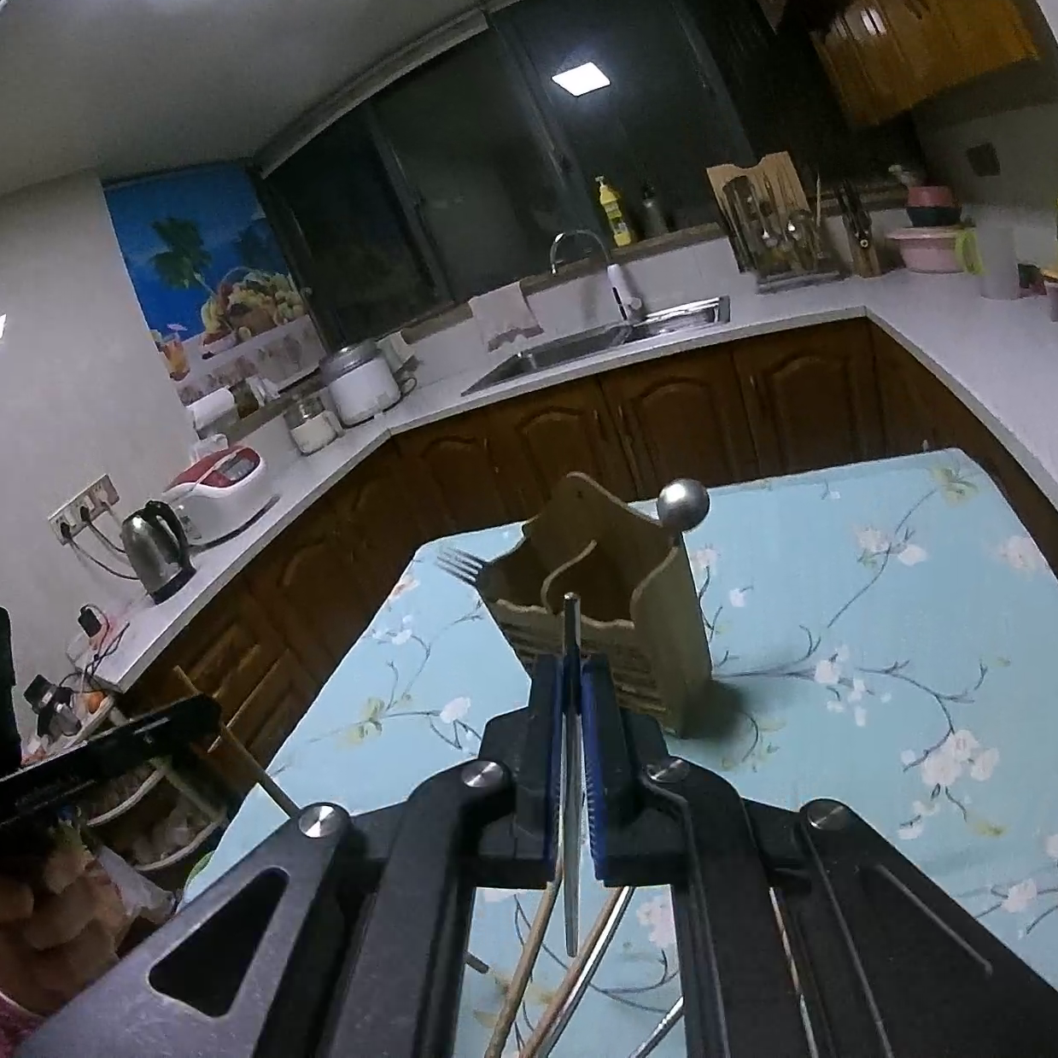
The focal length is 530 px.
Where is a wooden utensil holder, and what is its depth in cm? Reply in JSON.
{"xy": [593, 546], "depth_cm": 37.9}
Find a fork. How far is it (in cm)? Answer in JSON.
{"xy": [456, 562], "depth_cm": 73.0}
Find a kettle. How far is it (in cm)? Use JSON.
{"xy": [152, 531], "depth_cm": 98.7}
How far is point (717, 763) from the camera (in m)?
0.33
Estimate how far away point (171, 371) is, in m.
1.47
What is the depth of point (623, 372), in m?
1.29
